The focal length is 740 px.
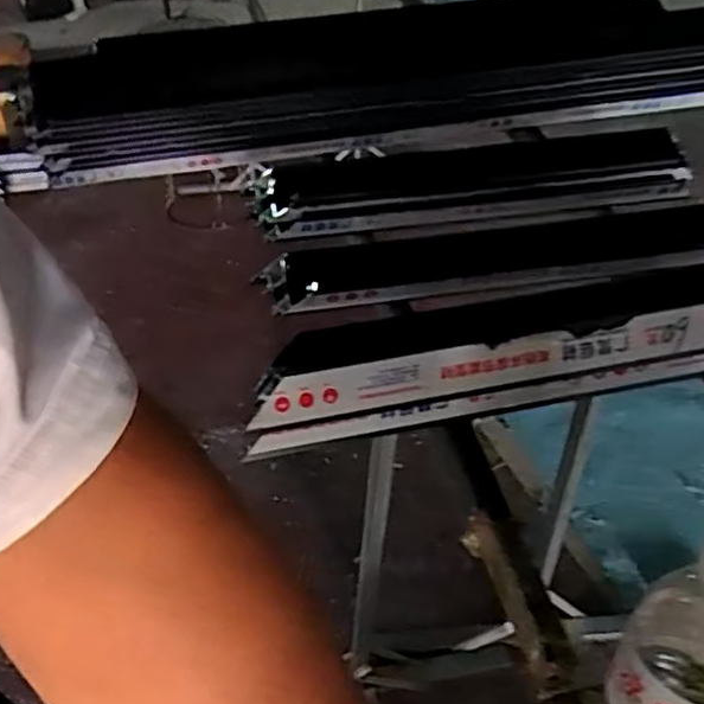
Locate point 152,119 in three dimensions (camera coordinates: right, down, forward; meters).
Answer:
(-0.286, -0.333, 1.037)

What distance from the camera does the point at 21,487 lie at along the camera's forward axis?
0.211 meters

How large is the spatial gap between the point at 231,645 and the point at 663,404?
1.939 m

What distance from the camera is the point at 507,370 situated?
643 mm

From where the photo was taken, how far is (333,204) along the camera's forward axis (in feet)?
2.948

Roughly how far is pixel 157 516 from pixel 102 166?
37.89 inches

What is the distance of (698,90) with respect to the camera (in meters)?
1.231

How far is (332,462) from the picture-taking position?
1857 millimetres

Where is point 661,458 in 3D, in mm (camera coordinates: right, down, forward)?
(722, 250, 1814)

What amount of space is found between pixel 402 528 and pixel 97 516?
5.648 ft

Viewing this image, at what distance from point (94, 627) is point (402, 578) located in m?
1.353

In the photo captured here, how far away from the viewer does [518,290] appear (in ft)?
2.678

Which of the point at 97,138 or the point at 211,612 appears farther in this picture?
the point at 97,138

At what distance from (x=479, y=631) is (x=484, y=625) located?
1.5cm

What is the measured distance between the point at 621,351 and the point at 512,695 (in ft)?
3.012

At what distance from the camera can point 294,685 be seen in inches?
9.14

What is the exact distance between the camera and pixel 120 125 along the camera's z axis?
103.0 cm

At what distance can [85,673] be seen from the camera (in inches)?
8.72

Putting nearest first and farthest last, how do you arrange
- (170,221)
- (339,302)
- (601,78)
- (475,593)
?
(339,302), (601,78), (475,593), (170,221)

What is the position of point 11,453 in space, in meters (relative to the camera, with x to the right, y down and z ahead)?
(-0.098, 0.029, 0.203)

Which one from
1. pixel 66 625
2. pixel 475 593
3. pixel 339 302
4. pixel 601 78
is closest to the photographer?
pixel 66 625

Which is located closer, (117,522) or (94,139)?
(117,522)

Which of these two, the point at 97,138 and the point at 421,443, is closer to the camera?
the point at 97,138
